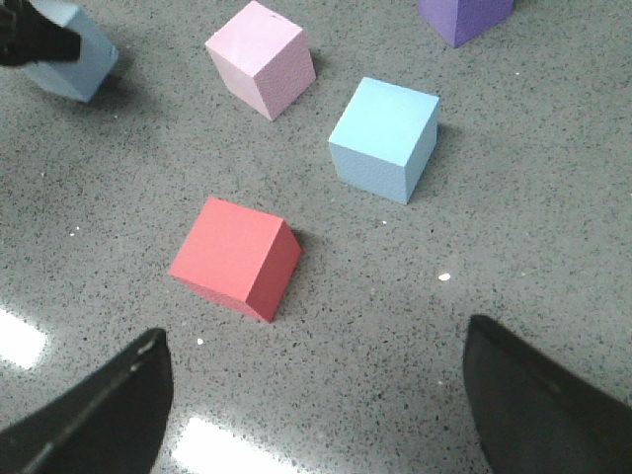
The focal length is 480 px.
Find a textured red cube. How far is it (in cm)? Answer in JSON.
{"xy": [240, 252], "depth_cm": 32.1}
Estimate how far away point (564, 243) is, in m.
0.345
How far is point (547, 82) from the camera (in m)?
0.401
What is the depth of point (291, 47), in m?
0.397
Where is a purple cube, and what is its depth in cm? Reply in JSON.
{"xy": [457, 20], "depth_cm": 40.4}
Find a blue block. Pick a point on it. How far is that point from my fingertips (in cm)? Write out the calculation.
Where the fingertips would meet: at (325, 359), depth ~ 11.7 cm
Blue block: at (382, 140), depth ~ 33.6 cm
Ahead = object depth - fingertip depth = 33.6 - 11.7 = 21.9 cm
Right of the fingertips ~ 4.5 cm
Down from the fingertips ~ -9.1 cm
Distance = sqrt(ahead**2 + right**2 + down**2) = sqrt(21.9**2 + 4.5**2 + (-9.1)**2) = 24.1 cm
